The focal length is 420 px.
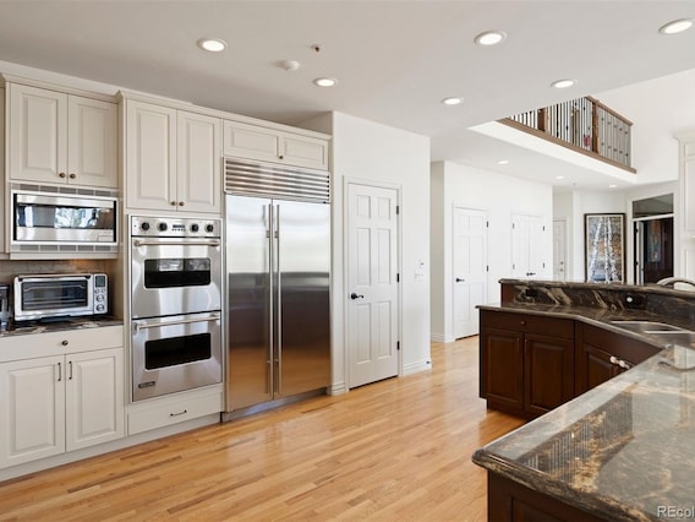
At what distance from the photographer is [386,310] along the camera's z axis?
4499 millimetres

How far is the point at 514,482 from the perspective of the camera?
3.06 ft

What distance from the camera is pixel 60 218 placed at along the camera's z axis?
282cm

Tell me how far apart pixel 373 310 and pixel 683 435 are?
3423 millimetres

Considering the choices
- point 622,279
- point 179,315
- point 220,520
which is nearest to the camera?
point 220,520

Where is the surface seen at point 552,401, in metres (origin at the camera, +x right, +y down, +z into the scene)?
(1.51, 1.03, 3.13)

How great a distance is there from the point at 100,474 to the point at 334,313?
2173 mm

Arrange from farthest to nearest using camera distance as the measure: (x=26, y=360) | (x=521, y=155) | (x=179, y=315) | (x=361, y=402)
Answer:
(x=521, y=155) > (x=361, y=402) > (x=179, y=315) > (x=26, y=360)

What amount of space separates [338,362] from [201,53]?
282 centimetres

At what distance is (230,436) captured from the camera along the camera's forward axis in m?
3.11

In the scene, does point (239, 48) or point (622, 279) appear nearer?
point (239, 48)

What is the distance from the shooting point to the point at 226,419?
3.40 meters

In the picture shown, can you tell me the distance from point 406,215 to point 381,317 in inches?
46.6

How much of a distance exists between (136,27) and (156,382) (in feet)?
7.65

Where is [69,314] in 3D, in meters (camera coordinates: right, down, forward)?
(-1.93, 0.37, 2.92)

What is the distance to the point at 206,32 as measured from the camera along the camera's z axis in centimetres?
257

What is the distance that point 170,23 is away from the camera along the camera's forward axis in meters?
2.47

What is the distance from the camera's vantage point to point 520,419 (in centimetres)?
339

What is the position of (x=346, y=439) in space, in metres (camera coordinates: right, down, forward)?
(0.00, 1.28, 3.04)

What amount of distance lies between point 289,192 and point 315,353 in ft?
4.84

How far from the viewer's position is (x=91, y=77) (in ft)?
10.5

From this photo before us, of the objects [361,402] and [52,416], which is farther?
[361,402]

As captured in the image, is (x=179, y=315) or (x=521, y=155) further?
(x=521, y=155)
